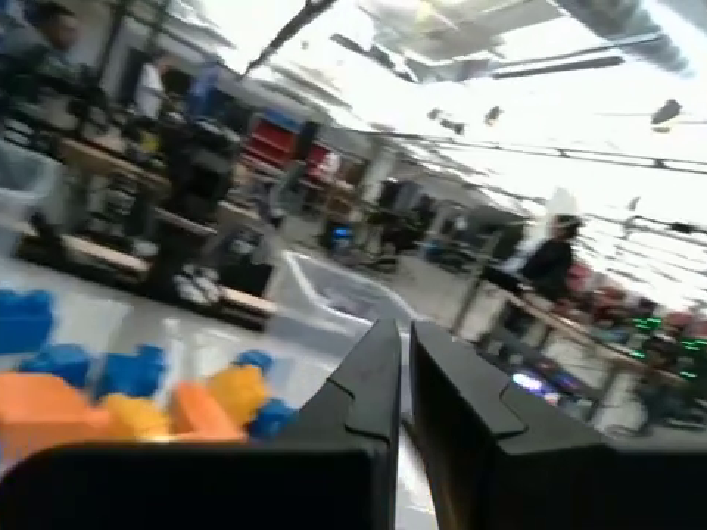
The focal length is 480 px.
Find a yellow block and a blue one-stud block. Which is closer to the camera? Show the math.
Yellow block: pixel (140, 421), depth ≈ 38.6 cm
Blue one-stud block: pixel (12, 321), depth ≈ 44.6 cm
Compare the depths: 38.6 < 44.6
Closer to the camera: yellow block
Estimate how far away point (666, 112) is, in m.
3.66
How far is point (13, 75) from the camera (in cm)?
307.7
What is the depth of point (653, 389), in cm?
350.6
